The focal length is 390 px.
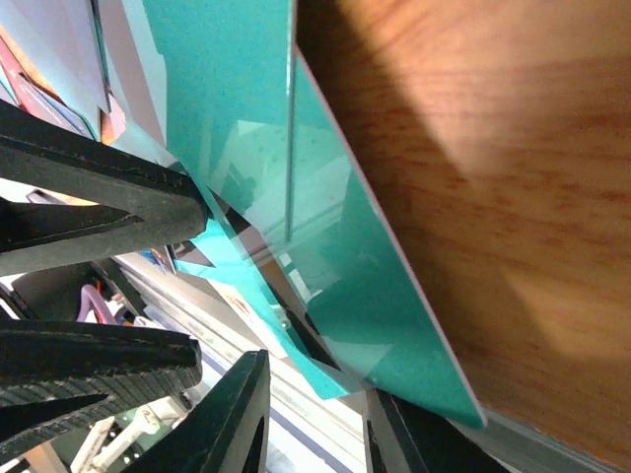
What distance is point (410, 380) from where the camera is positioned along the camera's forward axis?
68 millimetres

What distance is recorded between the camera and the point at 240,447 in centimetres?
6.8

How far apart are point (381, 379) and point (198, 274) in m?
0.087

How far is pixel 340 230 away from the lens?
0.058m

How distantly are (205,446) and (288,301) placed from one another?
0.038 m

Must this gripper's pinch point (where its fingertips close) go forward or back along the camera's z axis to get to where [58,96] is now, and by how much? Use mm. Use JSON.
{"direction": "forward", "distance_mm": 37}

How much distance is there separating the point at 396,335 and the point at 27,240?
0.307 ft

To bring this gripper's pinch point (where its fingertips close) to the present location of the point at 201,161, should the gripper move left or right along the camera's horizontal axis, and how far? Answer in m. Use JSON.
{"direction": "left", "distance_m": 0.023}

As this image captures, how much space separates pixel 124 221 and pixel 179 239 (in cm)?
1.4

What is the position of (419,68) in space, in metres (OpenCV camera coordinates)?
(0.011, -0.016, 0.038)

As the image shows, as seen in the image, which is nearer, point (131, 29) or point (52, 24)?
point (131, 29)

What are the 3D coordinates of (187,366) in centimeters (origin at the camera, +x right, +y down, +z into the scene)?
(-2.1, 2.3, 6.6)

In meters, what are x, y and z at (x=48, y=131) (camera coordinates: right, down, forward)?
(-0.052, -0.020, 0.075)

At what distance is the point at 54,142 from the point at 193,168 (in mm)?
26

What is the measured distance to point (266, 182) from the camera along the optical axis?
0.065 metres

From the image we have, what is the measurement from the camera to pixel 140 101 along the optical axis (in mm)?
82

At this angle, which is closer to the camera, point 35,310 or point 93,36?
point 93,36

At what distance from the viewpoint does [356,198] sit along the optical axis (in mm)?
52

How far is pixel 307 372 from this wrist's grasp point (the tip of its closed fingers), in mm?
18

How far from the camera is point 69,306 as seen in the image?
0.345m

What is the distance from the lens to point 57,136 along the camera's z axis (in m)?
0.076

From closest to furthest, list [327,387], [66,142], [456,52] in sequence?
[456,52] → [66,142] → [327,387]

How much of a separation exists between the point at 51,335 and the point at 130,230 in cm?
4.1

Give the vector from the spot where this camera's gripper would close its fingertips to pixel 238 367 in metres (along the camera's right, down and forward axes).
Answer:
(-0.016, -0.006, -0.013)

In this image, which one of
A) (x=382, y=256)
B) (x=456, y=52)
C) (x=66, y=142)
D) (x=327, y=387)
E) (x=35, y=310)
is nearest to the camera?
(x=456, y=52)

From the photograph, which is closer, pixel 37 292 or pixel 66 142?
pixel 66 142

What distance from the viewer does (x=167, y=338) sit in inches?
2.57
